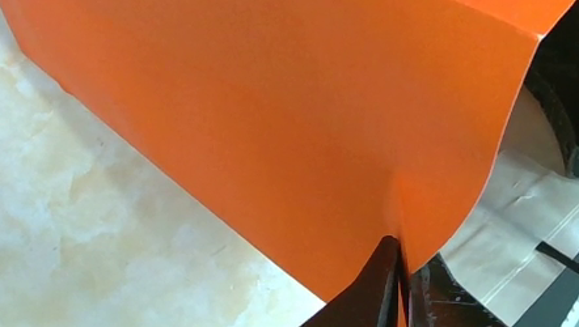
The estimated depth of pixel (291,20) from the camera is 12.2 cm.
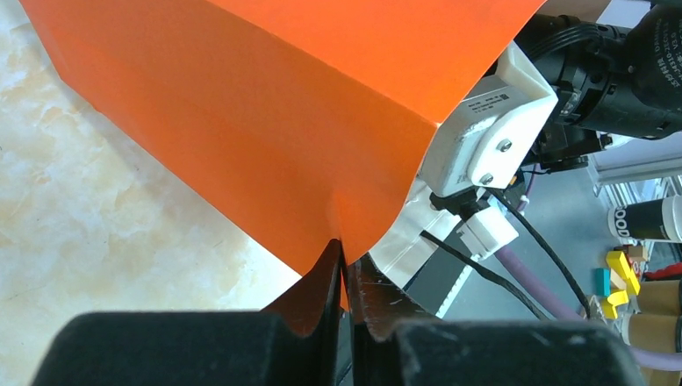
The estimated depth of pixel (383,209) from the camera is 10.9 cm.
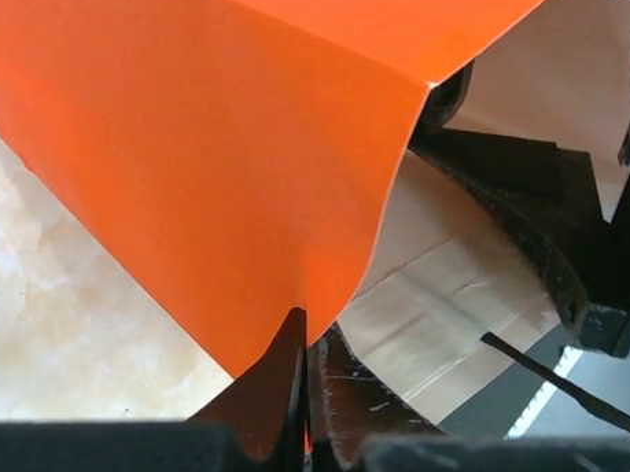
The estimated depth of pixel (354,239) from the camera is 11.5 cm.
